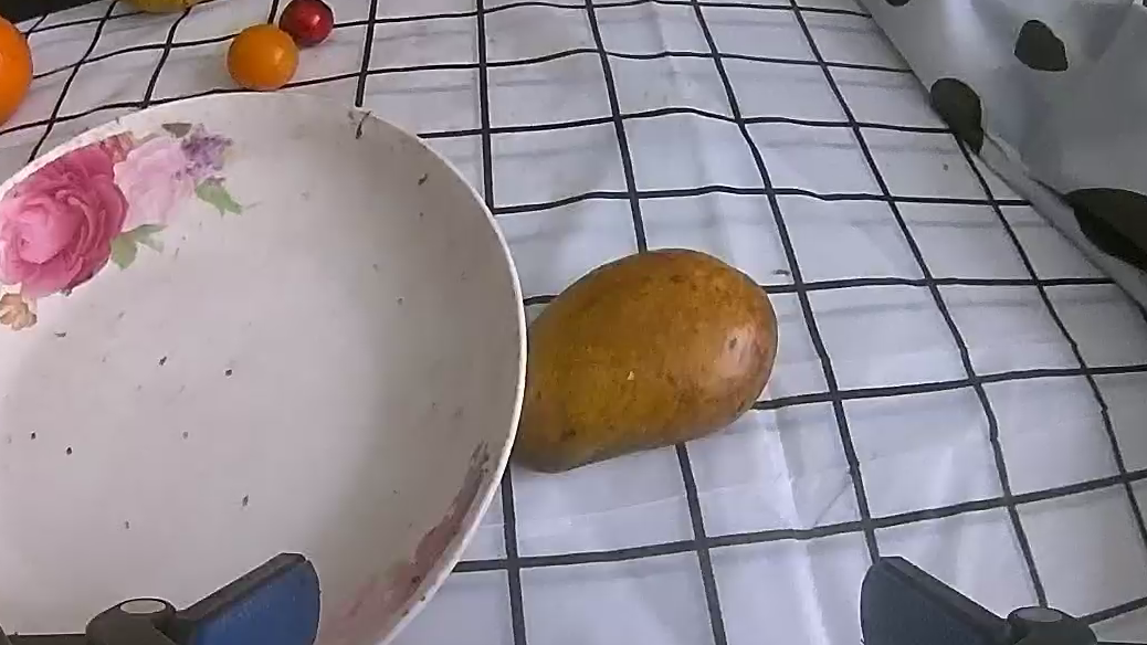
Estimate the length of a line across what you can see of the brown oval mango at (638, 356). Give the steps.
Real size ≈ 4.8 cm
Endpoints: (616, 261), (659, 448)
Size in the image = √((659 − 616)² + (448 − 261)²) = 192 px
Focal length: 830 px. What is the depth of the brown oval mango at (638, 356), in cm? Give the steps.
Distance from the camera = focal length × real size / size in the image = 830 × 4.8 / 192 = 20.8 cm
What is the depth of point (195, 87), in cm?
29.3
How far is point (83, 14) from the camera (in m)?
0.328
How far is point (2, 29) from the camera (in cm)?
26.0
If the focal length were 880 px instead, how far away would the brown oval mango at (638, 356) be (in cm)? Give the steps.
Distance from the camera = focal length × real size / size in the image = 880 × 4.8 / 192 = 22.0 cm
